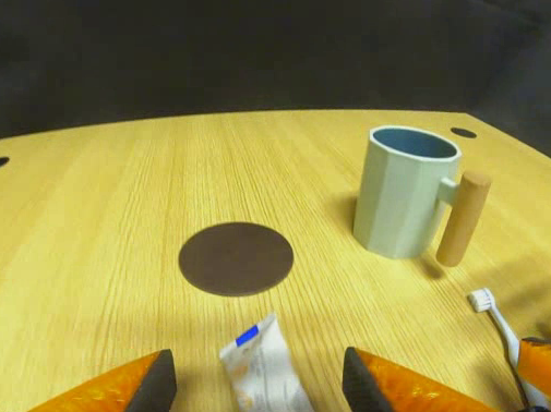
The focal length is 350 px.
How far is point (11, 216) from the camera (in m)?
0.316
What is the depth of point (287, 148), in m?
0.459
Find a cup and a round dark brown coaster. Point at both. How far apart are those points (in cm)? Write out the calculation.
Cup: pixel (414, 158), depth ≈ 22.1 cm
Round dark brown coaster: pixel (235, 256), depth ≈ 27.2 cm
Difference in the image plane ≈ 15.0 cm
Depth difference = 27.2 - 22.1 = 5.1 cm
Distance = √(difference in the image plane² + depth difference²) = √(15.0² + 5.1²) = 15.8 cm
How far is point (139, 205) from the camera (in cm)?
33.7
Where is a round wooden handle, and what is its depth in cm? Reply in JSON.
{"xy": [471, 193], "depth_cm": 19.6}
